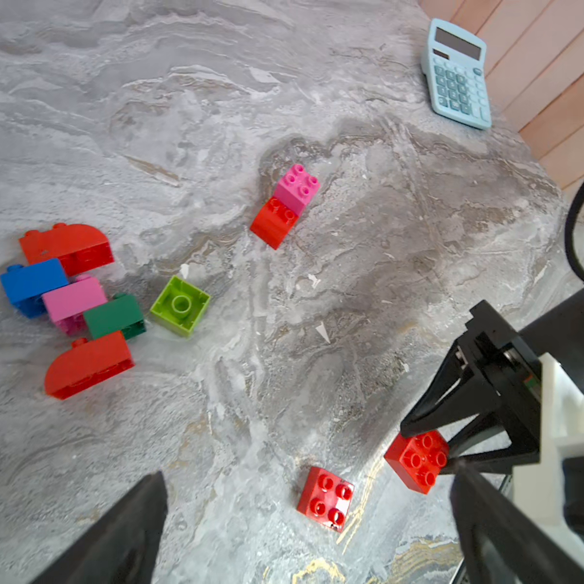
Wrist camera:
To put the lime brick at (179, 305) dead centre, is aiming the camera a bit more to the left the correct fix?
yes
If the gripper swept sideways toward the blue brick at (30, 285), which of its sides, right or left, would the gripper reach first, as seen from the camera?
right
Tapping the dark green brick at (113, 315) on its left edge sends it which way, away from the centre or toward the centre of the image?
toward the centre
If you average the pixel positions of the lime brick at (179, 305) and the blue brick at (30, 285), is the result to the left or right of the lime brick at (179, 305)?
left
